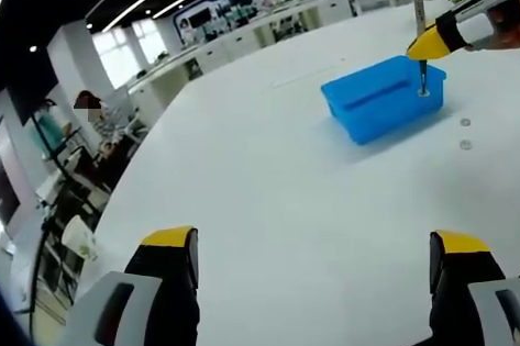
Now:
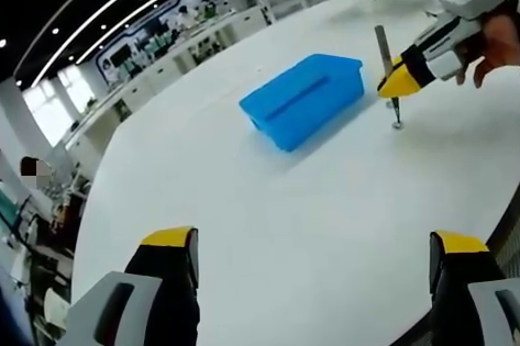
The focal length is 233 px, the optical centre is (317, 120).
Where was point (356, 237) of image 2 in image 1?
[403, 242]
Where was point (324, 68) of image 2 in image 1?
[408, 71]
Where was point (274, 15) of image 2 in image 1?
[360, 8]
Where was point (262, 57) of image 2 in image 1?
[346, 47]
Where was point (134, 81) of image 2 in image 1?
[210, 44]
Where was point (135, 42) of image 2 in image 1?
[217, 8]
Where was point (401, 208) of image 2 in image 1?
[451, 225]
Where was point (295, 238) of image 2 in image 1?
[345, 228]
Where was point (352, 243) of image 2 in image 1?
[397, 246]
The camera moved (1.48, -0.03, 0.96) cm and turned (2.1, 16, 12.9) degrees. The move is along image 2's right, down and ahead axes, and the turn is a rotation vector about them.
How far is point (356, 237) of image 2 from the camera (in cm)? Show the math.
Same point in image 1: (403, 242)
Lens distortion: too large to triangulate
Estimated depth ~ 18.6 cm
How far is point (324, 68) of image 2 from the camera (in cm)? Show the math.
Same point in image 1: (408, 71)
Lens distortion: too large to triangulate
Estimated depth ~ 40.6 cm
